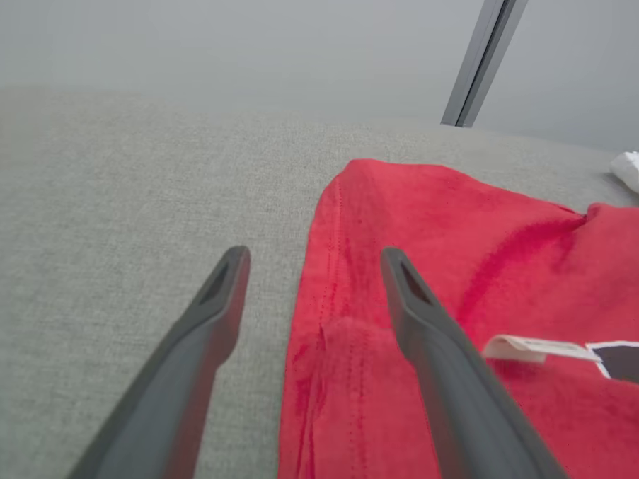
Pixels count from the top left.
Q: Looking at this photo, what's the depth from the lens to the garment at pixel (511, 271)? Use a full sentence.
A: The camera sees the garment at pixel (511, 271) at a depth of 0.184 meters.
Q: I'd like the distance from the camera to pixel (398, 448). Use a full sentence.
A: Pixel (398, 448) lies at roughly 0.117 meters from the camera.
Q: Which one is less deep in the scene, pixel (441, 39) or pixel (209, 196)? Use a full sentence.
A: Between pixel (441, 39) and pixel (209, 196), the one closer to the camera is pixel (209, 196).
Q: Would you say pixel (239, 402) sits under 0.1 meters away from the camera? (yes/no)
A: No.
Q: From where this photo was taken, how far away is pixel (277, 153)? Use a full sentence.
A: Pixel (277, 153) has a depth from the camera of 0.264 meters.
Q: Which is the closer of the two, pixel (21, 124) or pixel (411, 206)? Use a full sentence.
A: Looking at pixel (21, 124) and pixel (411, 206), what sits nearer the lens is pixel (411, 206).
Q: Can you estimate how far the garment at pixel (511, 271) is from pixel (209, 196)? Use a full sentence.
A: The straight-line distance between pixel (209, 196) and the garment at pixel (511, 271) is 0.180 meters.
